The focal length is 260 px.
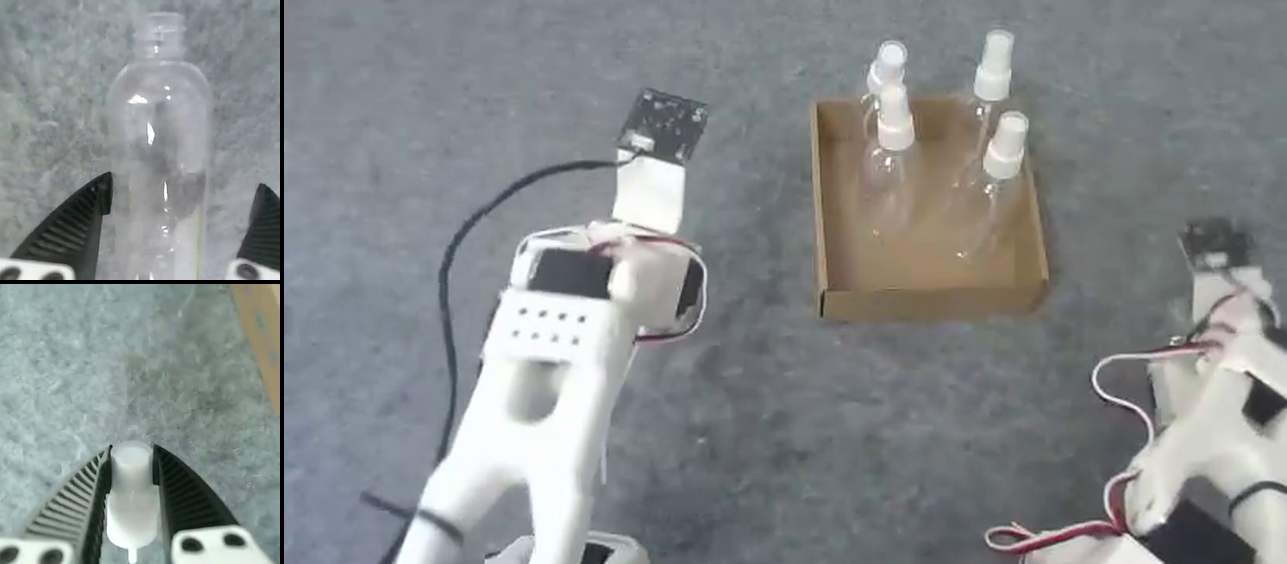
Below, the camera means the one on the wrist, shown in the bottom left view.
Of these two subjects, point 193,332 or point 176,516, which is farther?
point 193,332

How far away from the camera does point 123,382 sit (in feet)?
0.63

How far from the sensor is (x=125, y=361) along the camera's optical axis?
0.629 feet

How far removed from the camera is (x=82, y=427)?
196 mm

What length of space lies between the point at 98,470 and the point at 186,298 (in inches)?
5.47

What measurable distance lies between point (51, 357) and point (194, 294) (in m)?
0.11

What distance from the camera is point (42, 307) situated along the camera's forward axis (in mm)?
196

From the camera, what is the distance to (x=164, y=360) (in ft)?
0.62

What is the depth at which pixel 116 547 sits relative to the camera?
0.19 m

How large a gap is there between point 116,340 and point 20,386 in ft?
0.26

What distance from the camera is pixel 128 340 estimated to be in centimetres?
19.1

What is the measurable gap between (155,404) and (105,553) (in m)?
0.12

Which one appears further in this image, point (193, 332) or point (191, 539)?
point (193, 332)

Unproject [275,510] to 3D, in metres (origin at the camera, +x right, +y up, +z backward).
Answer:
(0.094, -0.061, -0.182)

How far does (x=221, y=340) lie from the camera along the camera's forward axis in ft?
0.61

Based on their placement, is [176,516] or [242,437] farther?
[242,437]

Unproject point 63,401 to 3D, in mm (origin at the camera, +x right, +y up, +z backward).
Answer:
(-57, 17, -197)

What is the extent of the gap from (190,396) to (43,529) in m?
0.14

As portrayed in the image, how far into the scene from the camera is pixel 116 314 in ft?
0.63

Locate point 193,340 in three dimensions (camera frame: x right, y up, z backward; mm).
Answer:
(38, 59, -187)

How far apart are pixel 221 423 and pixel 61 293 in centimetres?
14.9
